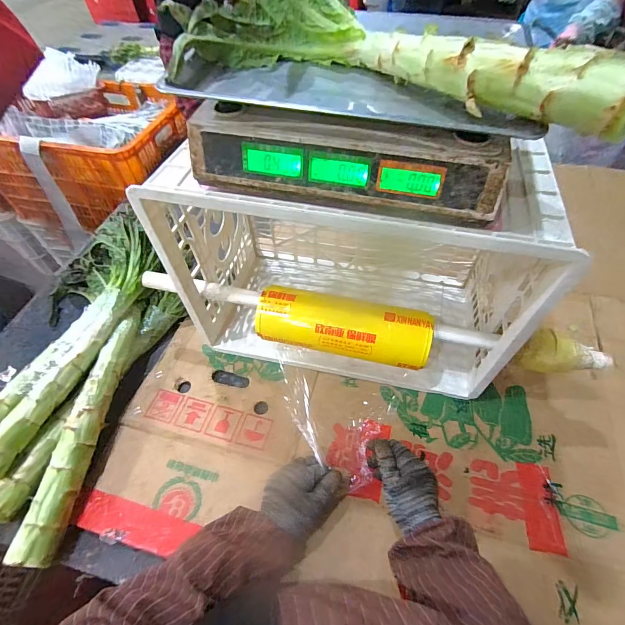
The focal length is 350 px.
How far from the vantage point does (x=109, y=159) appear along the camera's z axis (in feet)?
3.099

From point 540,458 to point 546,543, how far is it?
0.391 feet

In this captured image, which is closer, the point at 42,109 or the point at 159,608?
the point at 159,608

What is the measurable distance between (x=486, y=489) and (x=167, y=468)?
19.02 inches

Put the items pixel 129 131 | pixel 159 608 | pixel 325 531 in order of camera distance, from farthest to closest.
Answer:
1. pixel 129 131
2. pixel 325 531
3. pixel 159 608

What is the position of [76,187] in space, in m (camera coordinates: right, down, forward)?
(-0.672, -0.354, 1.035)

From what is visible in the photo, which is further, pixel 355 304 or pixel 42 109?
pixel 42 109

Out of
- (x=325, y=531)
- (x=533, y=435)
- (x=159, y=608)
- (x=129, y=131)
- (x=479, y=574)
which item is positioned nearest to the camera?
(x=159, y=608)

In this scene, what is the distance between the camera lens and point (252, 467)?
0.538 meters

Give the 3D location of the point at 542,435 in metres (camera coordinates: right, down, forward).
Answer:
(0.370, 0.199, 0.555)

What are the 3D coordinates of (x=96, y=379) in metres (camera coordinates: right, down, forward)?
(-0.341, 0.108, 0.562)

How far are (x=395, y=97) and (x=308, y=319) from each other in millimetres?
304

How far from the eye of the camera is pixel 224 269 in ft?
2.142

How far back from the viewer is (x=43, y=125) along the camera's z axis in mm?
1017

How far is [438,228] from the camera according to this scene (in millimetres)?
354

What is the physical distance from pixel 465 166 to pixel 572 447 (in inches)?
19.15

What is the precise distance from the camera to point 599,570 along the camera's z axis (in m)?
0.434

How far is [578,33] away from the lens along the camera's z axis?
110.8 cm

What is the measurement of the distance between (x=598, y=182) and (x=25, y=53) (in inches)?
56.80

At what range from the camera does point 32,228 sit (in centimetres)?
123.7

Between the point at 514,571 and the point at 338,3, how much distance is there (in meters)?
0.703

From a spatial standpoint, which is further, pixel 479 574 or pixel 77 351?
pixel 77 351

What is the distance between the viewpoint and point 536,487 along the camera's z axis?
1.672ft
